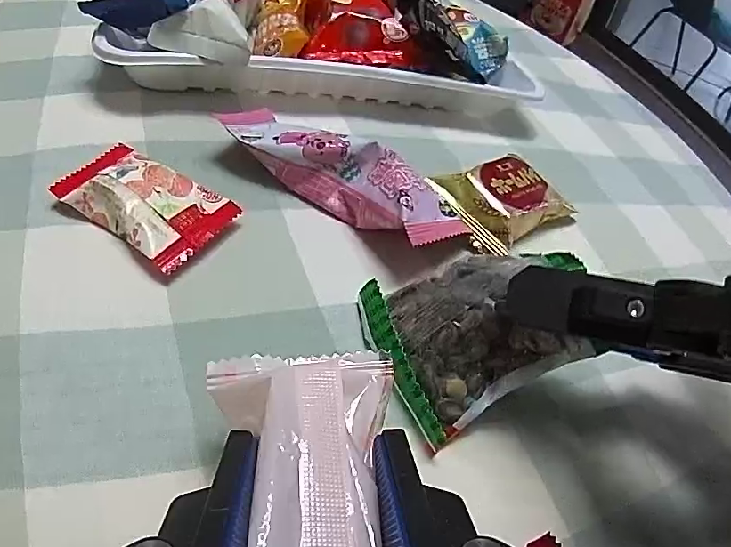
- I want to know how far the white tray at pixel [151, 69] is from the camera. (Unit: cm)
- ~28.0 cm
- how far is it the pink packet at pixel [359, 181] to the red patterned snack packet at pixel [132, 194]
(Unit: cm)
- ~10.0 cm
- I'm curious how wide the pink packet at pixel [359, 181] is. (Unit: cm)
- ~3.6 cm
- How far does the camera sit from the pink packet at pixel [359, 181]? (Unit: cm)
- ~24.3 cm
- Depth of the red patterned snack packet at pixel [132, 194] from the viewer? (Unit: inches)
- ~8.5 in
